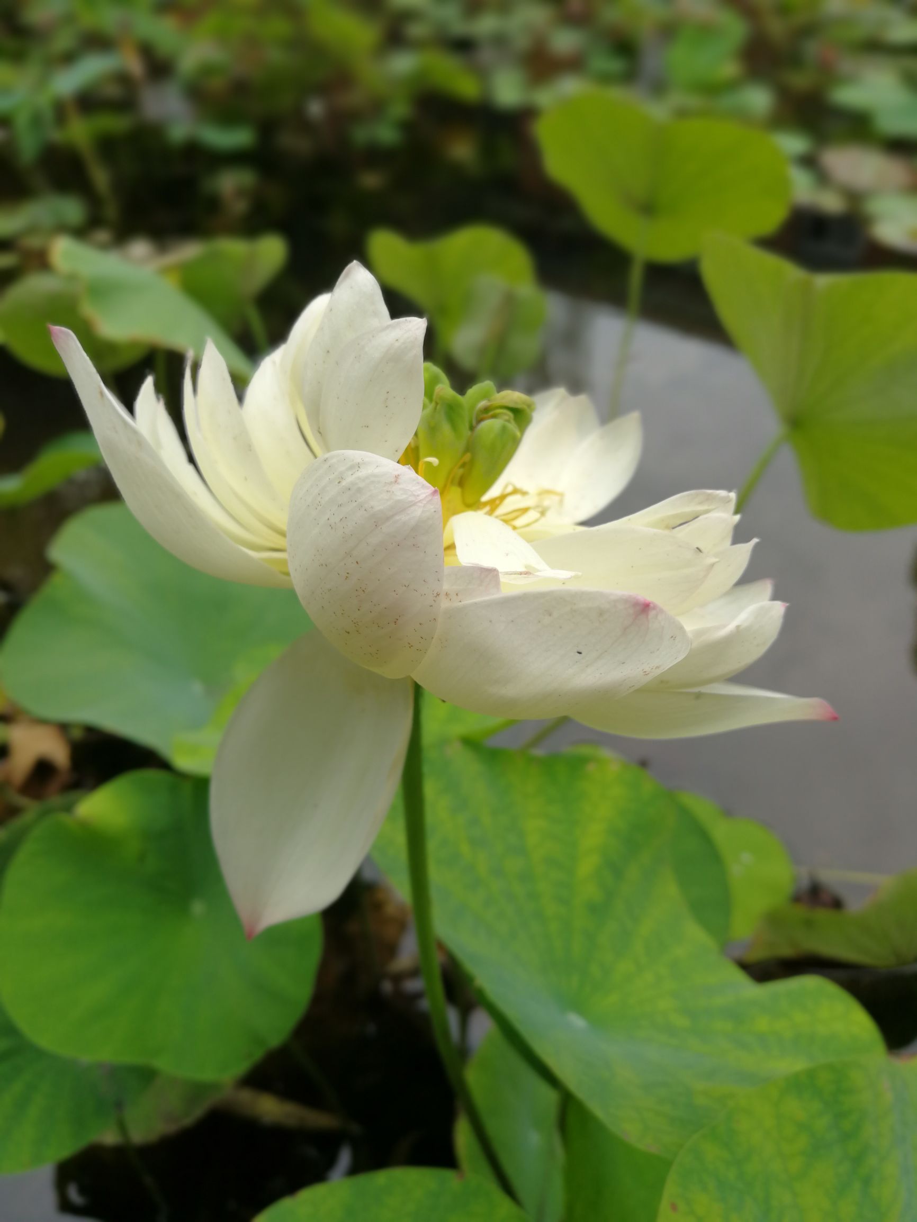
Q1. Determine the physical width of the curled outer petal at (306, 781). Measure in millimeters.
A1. About 39mm, judging by the image.

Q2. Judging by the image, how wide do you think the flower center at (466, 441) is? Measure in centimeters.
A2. Looks like 3.4cm.

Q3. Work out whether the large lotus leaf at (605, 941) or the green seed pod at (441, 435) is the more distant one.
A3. That's the large lotus leaf.

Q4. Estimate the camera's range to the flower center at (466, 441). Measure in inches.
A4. The flower center at (466, 441) sits about 13.4in away.

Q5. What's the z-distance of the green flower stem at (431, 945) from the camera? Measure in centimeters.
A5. 35.0cm or so.

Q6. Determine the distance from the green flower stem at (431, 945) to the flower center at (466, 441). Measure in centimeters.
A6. About 12.3cm.

